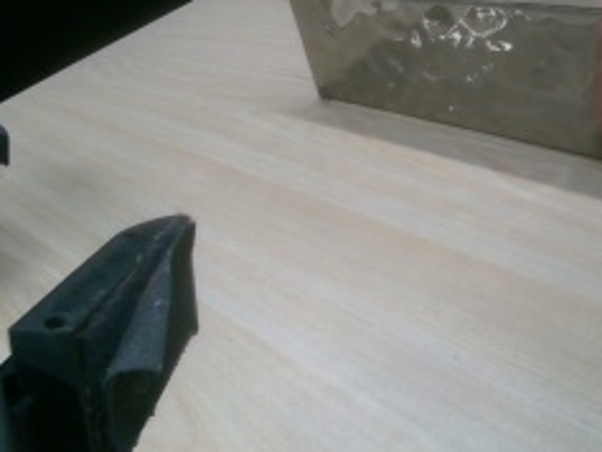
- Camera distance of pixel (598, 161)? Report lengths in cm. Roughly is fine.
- 25 cm.
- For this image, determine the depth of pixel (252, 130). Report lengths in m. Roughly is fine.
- 0.37 m.
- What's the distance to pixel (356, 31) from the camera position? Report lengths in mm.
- 308 mm.
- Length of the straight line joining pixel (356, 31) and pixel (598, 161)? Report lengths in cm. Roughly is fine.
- 15 cm.
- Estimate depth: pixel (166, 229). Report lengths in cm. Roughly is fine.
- 9 cm.
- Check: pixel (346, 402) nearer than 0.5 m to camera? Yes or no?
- Yes.
